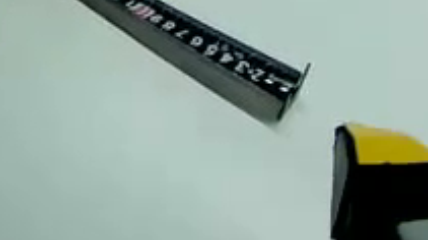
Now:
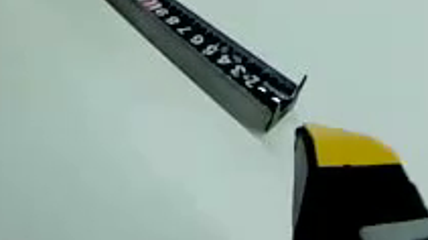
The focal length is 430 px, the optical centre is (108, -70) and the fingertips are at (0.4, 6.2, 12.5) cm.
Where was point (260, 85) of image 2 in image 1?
[266, 77]
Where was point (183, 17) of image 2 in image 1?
[179, 21]
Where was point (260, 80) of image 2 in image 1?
[265, 73]
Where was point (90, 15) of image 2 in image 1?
[77, 26]
